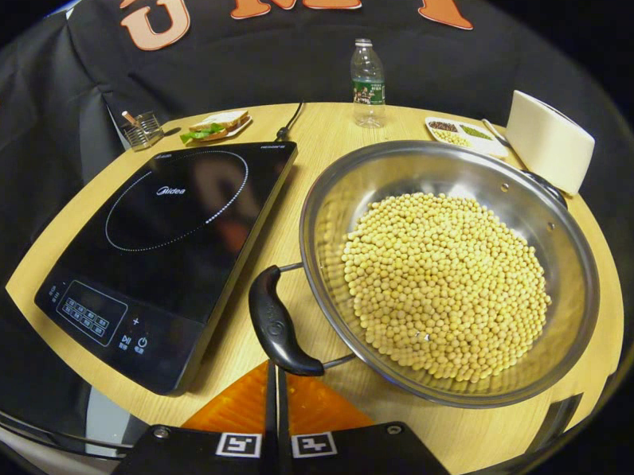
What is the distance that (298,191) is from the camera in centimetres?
32.8

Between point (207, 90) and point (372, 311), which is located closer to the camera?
point (372, 311)

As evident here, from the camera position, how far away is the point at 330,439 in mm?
59

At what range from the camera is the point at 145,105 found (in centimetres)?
69.5

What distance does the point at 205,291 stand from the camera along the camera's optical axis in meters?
0.175

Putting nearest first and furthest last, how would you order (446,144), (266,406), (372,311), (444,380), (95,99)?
(266,406) < (444,380) < (372,311) < (446,144) < (95,99)

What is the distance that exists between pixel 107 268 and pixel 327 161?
13.41 inches

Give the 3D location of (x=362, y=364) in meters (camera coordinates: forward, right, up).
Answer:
(0.176, 0.039, -0.111)

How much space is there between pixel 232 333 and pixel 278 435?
142 millimetres

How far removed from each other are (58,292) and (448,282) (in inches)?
16.11

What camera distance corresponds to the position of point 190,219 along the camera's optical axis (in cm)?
23.1

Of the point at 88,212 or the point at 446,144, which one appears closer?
the point at 446,144

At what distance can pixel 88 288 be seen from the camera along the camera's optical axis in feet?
0.566

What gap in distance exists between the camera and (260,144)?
32.8 centimetres

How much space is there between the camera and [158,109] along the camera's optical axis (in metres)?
0.720

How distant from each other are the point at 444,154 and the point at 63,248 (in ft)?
1.891

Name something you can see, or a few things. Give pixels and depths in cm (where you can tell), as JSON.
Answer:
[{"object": "black induction cooktop", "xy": [168, 249], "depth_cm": 20.5}, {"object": "light wooden counter", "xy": [320, 126], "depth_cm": 49.3}, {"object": "water bottle", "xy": [368, 82]}, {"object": "sandwich", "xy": [214, 126], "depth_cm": 43.5}, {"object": "pot", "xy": [450, 268], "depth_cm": 22.0}, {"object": "divided dish", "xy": [463, 133], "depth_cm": 41.3}]

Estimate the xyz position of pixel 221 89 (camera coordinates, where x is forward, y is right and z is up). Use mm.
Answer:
(659, -282, 558)
